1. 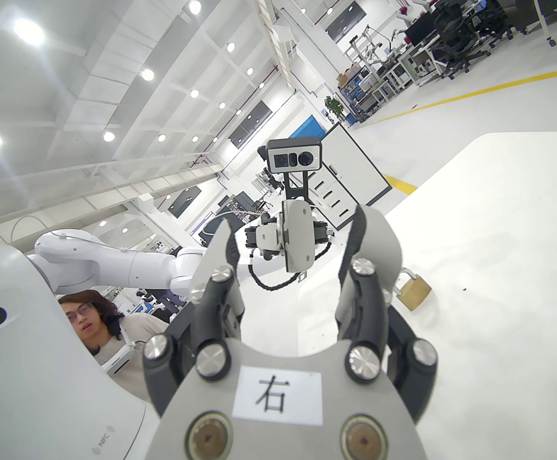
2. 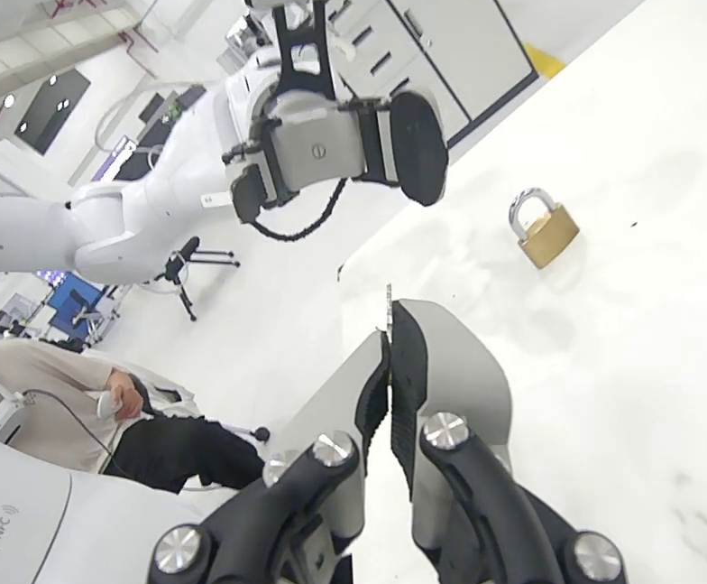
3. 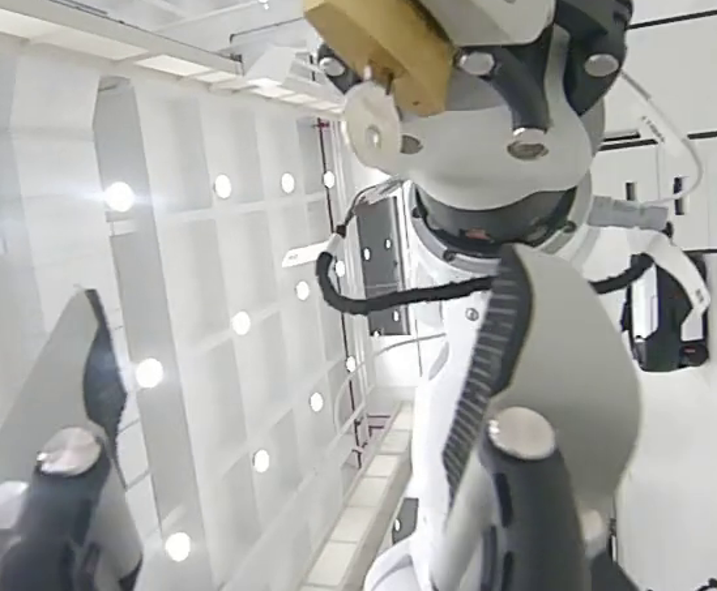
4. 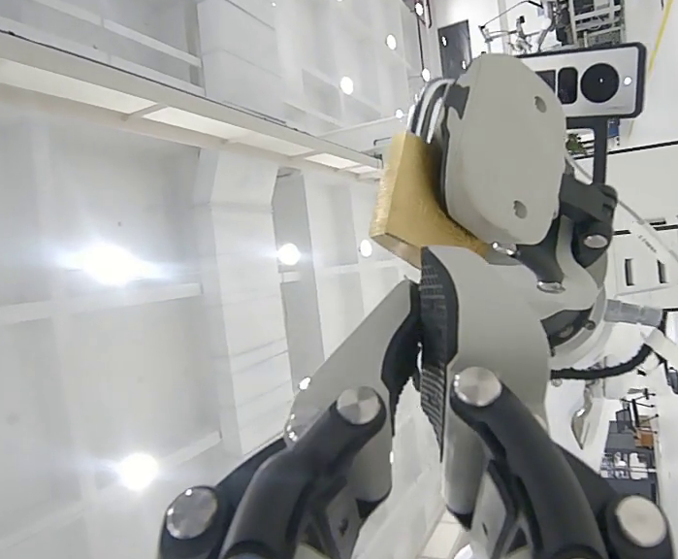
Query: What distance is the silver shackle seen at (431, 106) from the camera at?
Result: The depth is 0.13 meters.
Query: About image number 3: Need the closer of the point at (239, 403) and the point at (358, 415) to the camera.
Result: Should be the point at (239, 403).
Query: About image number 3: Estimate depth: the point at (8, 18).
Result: About 3.01 meters from the camera.
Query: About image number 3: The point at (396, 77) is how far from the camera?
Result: Close to 0.14 meters.
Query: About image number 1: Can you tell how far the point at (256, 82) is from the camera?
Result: It's about 5.64 meters away.
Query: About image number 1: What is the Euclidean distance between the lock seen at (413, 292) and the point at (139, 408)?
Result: Roughly 0.49 meters in a straight line.
